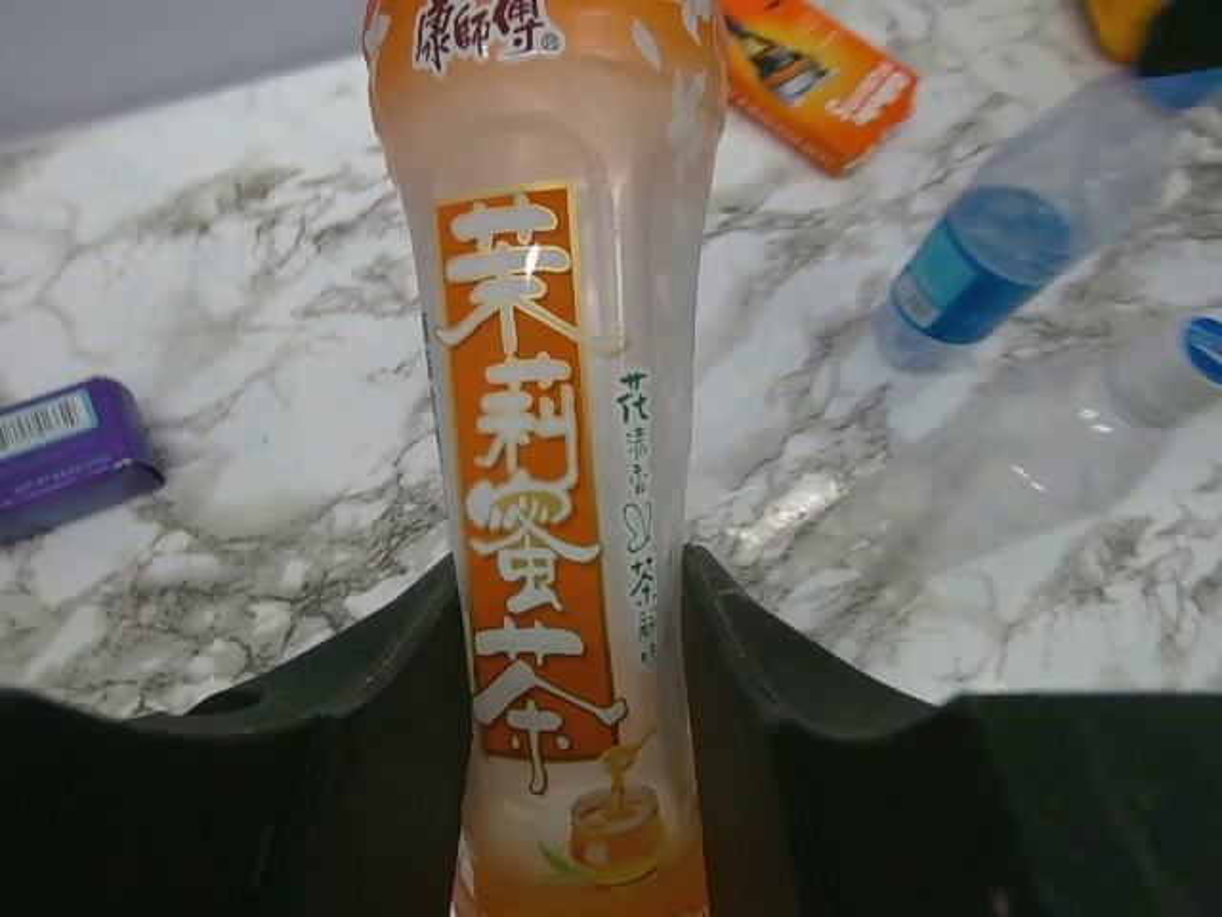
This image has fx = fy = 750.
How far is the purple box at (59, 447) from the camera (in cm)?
34.6
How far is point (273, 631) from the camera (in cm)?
36.2
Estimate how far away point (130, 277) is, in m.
0.413
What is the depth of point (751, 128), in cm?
51.3
